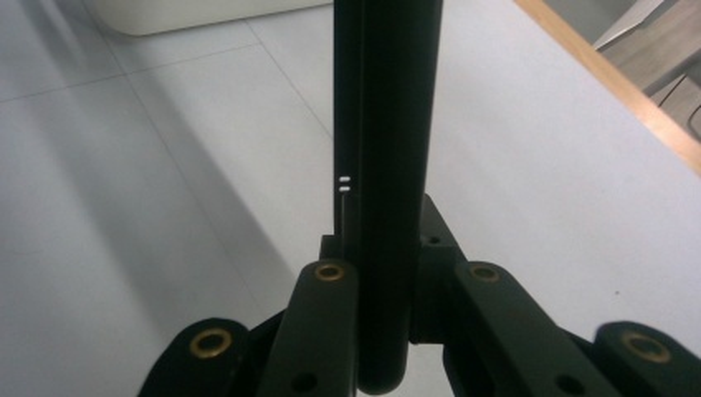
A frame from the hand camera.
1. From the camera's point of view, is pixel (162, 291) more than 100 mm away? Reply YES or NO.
YES
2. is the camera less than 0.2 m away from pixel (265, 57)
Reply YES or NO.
NO
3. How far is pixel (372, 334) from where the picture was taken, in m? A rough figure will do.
0.08 m
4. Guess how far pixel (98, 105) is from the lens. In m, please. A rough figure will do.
0.20 m
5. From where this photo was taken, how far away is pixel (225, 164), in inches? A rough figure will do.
8 in
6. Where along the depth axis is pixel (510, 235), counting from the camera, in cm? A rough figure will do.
24 cm
